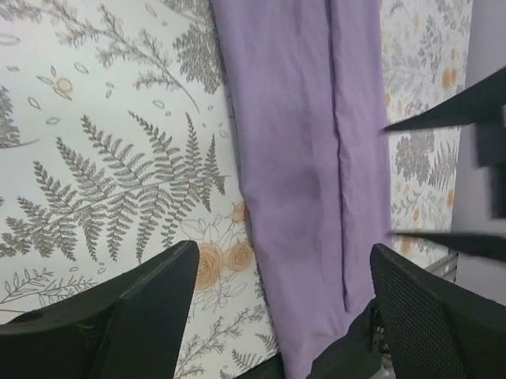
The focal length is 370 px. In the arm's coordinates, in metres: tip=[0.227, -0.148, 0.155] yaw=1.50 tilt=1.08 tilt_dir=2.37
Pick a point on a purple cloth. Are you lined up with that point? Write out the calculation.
Purple cloth: at (301, 44)
Going straight down, the gripper lands at: (116, 211)
Offset right in the picture ≈ 0.178 m
Offset up in the picture ≈ 0.139 m
Picture right, in the arm's axes = (cos(yaw), sin(yaw)) = (cos(1.50), sin(1.50)) = (0.071, 0.997)
Picture up, in the arm's axes = (-sin(yaw), cos(yaw)) = (-0.997, 0.071)
Move = offset right × picture right + offset up × picture up = 0.178 × (0.071, 0.997) + 0.139 × (-0.997, 0.071) = (-0.126, 0.187) m
Goal = tip + move = (0.227, -0.148) + (-0.126, 0.187) = (0.101, 0.039) m
Distance to move = √((-0.126)² + 0.187²) = 0.225 m
Lined up (within 0.02 m)? 0.225 ≥ 0.02, so no
